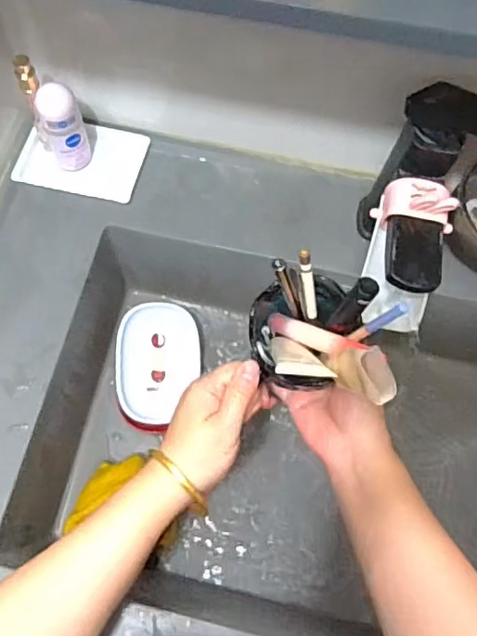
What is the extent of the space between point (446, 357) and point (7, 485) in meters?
0.46

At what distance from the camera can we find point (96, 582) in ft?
1.11

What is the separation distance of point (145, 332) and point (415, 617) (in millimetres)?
355

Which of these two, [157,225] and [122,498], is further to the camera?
[157,225]

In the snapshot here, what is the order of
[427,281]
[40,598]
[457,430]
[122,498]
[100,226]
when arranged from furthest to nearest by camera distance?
[457,430]
[100,226]
[427,281]
[122,498]
[40,598]

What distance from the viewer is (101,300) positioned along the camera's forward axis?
56.3cm

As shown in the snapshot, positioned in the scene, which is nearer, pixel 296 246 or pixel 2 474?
pixel 2 474

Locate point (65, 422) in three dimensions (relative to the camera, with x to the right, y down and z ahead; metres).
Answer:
(-0.171, 0.102, 0.530)

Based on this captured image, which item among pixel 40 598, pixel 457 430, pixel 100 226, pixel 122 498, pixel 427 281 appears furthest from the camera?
pixel 457 430

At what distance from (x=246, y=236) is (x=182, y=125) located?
15.4cm

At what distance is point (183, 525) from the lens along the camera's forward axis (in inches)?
21.78

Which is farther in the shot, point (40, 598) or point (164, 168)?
point (164, 168)

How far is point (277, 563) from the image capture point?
55.9 centimetres

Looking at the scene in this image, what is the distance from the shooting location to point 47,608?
0.32 meters

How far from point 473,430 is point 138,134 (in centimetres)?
48.8

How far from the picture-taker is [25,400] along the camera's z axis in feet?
1.54

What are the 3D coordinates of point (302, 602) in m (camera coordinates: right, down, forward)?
(0.059, 0.269, 0.548)

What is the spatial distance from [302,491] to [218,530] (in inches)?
3.74

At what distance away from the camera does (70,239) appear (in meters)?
0.53

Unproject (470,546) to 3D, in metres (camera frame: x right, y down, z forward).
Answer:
(0.235, 0.230, 0.593)

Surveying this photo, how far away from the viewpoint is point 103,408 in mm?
585

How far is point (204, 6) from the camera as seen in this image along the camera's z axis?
0.974 ft
